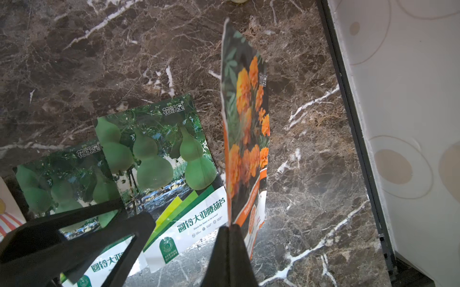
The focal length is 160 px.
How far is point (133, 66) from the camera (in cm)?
21.3
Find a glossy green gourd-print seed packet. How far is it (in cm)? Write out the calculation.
Pixel: (152, 139)
Endpoints: (140, 106), (193, 243)
Apparent size = sqrt((193 - 140)^2 + (243 - 106)^2) = 147 px
True size: about 18.9 cm
Depth = focal length * true size / apparent size = 160 * 18.9 / 147 = 20.6 cm
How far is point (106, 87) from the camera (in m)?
0.211
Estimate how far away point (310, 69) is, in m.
0.233
